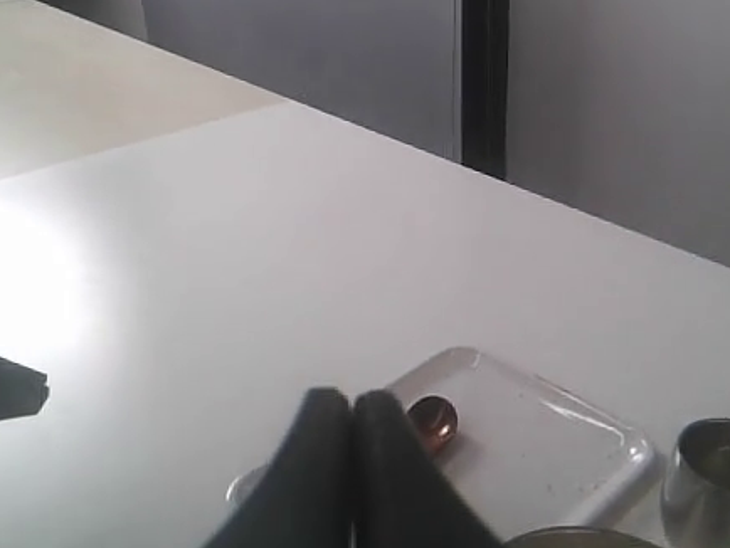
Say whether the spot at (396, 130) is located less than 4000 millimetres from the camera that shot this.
yes
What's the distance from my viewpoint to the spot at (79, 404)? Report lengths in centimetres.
70.1
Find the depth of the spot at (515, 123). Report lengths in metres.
1.502
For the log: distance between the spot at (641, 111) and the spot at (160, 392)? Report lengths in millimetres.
918
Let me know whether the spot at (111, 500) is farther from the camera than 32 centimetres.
yes
